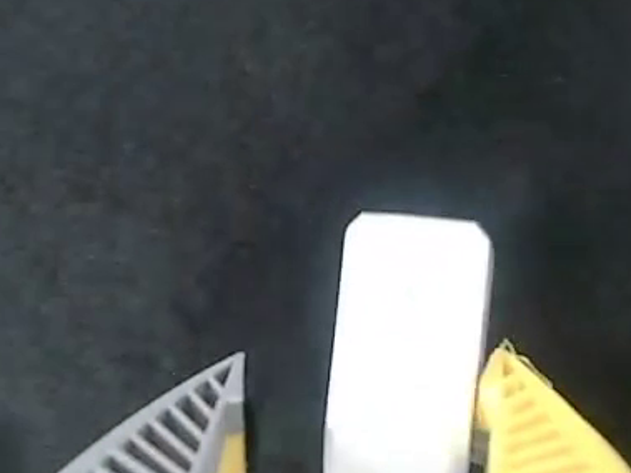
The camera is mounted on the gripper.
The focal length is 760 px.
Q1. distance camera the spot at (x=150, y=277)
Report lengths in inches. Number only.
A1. 5.9

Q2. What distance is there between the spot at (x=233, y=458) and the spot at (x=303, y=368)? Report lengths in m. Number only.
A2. 0.035

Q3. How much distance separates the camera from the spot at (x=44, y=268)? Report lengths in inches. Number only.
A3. 5.9

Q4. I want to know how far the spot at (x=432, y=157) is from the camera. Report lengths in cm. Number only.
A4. 14.6

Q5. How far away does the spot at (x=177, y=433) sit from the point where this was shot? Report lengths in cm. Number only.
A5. 11.0

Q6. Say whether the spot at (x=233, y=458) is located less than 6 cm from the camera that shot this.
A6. No

